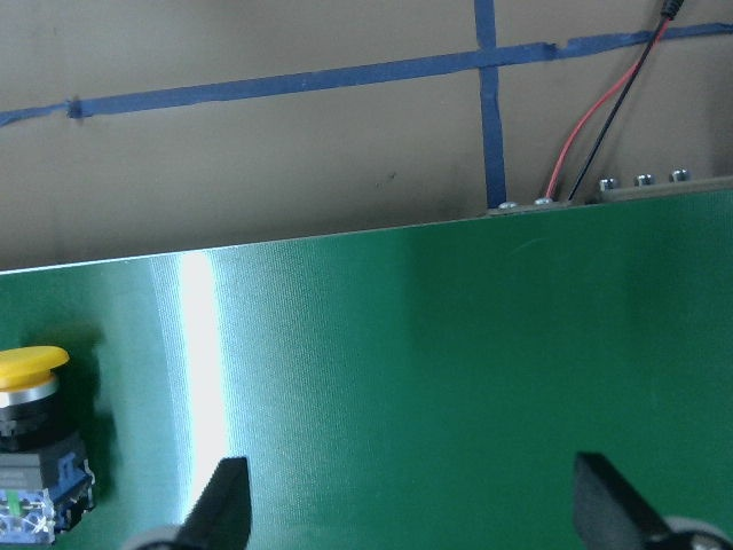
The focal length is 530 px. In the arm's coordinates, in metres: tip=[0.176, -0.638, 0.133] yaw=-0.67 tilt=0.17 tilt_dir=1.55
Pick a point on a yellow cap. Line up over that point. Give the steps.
Yellow cap: at (26, 367)
Where the gripper would land: (413, 413)
Gap right in the image ≈ -0.165 m
Gap up in the image ≈ 0.023 m
Image right, in the arm's axes = (cos(yaw), sin(yaw)) = (cos(-0.67), sin(-0.67)) = (0.784, -0.621)
Image up, in the arm's axes = (-sin(yaw), cos(yaw)) = (0.621, 0.784)
Move = gap right × image right + gap up × image up = -0.165 × (0.784, -0.621) + 0.023 × (0.621, 0.784) = (-0.115, 0.120) m
Target = tip + move = (0.176, -0.638) + (-0.115, 0.120) = (0.061, -0.518) m
Distance to move = √((-0.115)² + 0.120²) = 0.166 m
Lined up already (within 0.02 m)? 0.166 ≥ 0.02, so no
